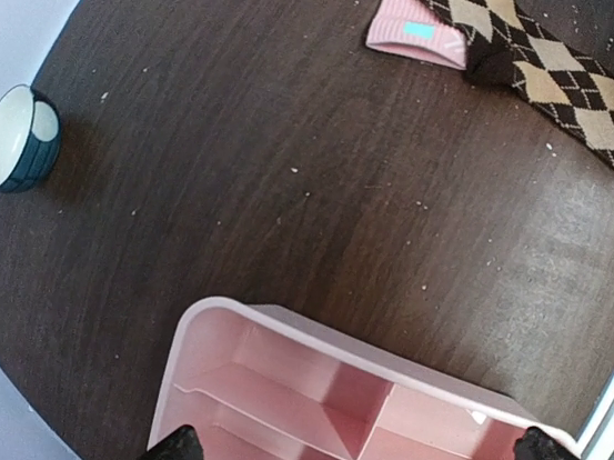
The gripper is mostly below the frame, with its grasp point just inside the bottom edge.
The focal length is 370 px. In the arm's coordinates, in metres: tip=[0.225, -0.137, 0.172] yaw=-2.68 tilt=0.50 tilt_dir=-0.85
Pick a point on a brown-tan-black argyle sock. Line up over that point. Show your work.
Brown-tan-black argyle sock: pixel (514, 53)
Going straight down, the gripper lands at: (382, 380)
Offset right in the picture ~ 0.100 m
Offset up in the picture ~ 0.223 m
Picture right, in the arm's axes = (cos(yaw), sin(yaw)) = (cos(-2.68), sin(-2.68)) = (-0.895, -0.445)
Picture up, in the arm's axes = (-sin(yaw), cos(yaw)) = (0.445, -0.895)
Move = offset right * picture right + offset up * picture up = 0.100 * (-0.895, -0.445) + 0.223 * (0.445, -0.895) = (0.010, -0.244) m
Goal = tip + move = (0.225, -0.137) + (0.010, -0.244) = (0.235, -0.381) m
Distance to move = sqrt(0.010**2 + (-0.244)**2) = 0.244 m
Already lined up (within 0.02 m)? 0.244 >= 0.02, so no
